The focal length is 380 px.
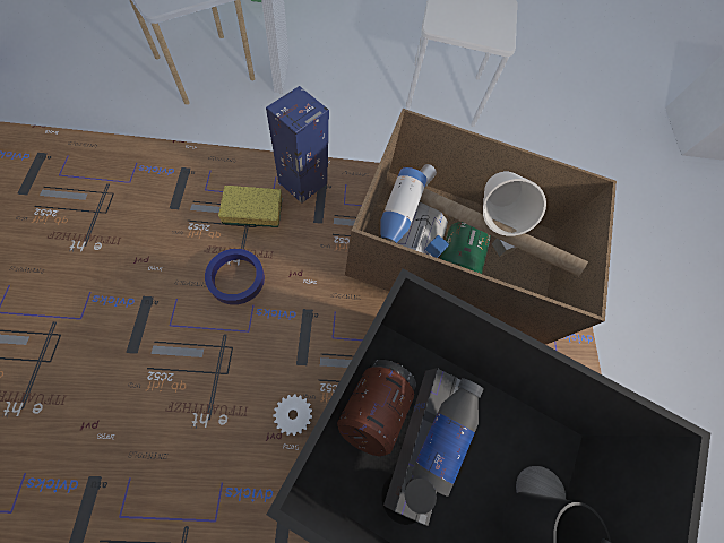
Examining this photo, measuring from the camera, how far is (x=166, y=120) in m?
1.95

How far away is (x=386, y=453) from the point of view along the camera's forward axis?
0.52 m

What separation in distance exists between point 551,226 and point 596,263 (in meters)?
0.20

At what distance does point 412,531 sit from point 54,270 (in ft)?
2.37

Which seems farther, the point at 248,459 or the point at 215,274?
the point at 215,274

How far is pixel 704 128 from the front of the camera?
207.9cm

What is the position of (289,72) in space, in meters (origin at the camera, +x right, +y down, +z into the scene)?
(-0.415, -1.129, 2.158)

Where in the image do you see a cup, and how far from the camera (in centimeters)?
(513, 203), 64.9 centimeters

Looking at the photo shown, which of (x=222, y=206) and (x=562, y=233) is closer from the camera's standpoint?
(x=222, y=206)

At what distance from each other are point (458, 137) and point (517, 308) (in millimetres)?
309

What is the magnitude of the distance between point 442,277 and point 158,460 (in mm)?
504

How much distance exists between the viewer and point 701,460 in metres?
0.42

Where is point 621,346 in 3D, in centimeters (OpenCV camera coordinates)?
(116.4, 33.7, 170.2)

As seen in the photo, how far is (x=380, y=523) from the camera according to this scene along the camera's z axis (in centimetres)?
55.5

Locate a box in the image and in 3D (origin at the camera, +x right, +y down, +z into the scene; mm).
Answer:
(300,143), at (-98, -205, 606)

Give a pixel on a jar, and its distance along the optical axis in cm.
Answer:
[378, 407], 52.2 cm

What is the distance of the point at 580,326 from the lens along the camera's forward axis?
0.57 metres

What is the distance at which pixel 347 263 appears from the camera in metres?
0.65

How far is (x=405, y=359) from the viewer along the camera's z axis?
0.65 m

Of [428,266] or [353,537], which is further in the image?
[428,266]
